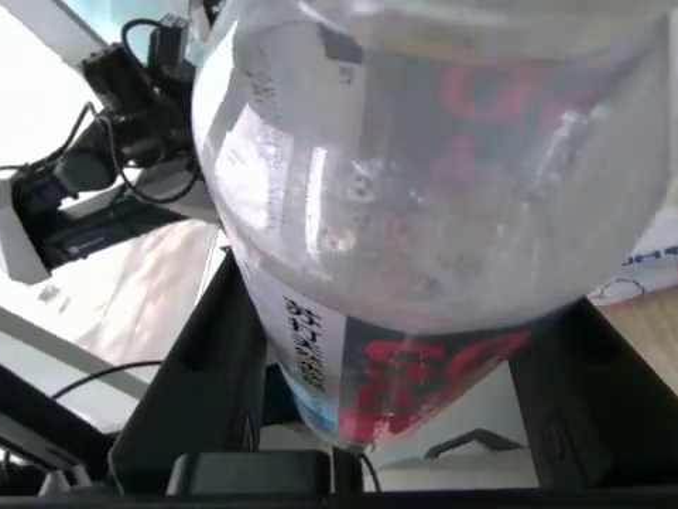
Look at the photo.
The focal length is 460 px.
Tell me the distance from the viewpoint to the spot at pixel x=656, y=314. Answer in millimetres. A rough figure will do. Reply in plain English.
That's 367 millimeters.

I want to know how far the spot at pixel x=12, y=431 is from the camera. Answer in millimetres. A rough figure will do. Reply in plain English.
Roughly 306 millimeters.

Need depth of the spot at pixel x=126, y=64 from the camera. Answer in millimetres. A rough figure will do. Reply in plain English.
That's 471 millimeters.

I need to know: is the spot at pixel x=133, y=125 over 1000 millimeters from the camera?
no

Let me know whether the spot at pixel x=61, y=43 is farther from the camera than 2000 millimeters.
yes

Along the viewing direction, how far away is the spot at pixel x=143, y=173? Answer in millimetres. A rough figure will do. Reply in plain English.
I'd estimate 536 millimeters.

